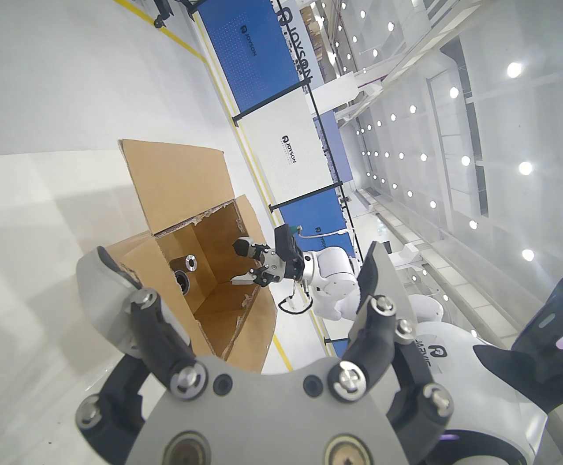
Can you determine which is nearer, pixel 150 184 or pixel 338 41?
pixel 150 184

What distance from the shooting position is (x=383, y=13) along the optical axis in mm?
4938

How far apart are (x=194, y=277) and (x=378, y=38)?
7.815 meters

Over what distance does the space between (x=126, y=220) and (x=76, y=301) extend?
17.3cm

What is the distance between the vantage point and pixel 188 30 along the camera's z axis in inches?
91.59

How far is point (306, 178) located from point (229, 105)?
4.708 ft

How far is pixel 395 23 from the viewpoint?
4.799m

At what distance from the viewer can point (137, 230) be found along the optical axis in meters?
0.421

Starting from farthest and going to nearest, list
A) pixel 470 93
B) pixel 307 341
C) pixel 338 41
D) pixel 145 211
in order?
1. pixel 338 41
2. pixel 470 93
3. pixel 307 341
4. pixel 145 211

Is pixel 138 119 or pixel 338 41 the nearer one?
pixel 138 119

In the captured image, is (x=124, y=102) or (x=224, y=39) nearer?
(x=124, y=102)

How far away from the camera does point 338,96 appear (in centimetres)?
556.8

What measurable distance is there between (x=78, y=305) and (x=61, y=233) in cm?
11.2

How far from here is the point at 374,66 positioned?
560.3 centimetres

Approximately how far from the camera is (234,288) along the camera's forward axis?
0.564m

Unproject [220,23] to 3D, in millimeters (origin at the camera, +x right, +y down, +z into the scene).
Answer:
(-747, -2605, 2472)

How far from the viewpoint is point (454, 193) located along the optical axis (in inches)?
221.32

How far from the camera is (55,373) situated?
22.7 cm

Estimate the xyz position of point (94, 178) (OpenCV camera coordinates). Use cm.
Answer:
(-34.3, -10.1, 35.7)

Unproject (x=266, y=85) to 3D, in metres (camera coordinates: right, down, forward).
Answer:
(-0.182, -1.860, 2.650)

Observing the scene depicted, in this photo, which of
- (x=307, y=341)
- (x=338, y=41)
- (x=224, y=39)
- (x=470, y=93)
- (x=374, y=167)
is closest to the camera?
(x=224, y=39)

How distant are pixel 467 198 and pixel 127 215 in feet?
22.807

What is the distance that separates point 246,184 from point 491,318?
6117 millimetres
